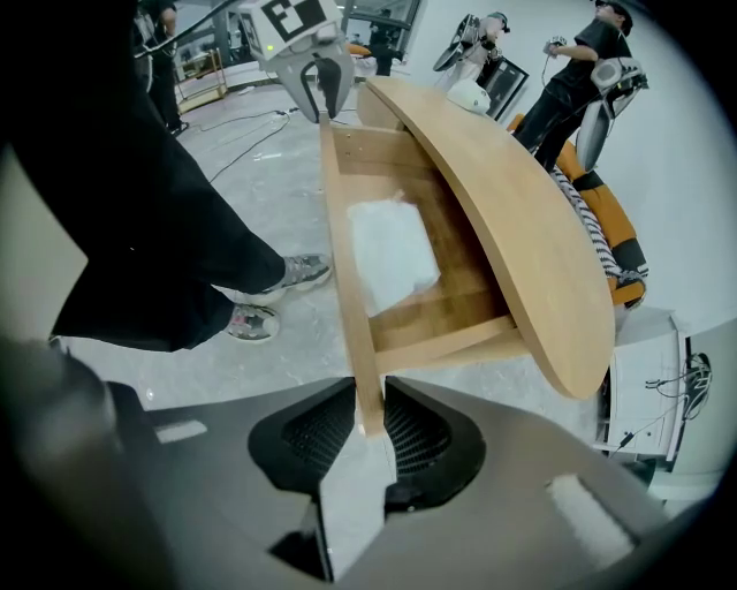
Q: Locate a patterned shoe and estimate the distance from the camera (inches). Don't guess: give "skip" if it isn't shown.
A: (306, 271), 19 inches
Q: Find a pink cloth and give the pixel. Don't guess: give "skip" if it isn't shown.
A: skip
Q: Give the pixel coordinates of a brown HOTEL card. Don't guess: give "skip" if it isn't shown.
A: skip
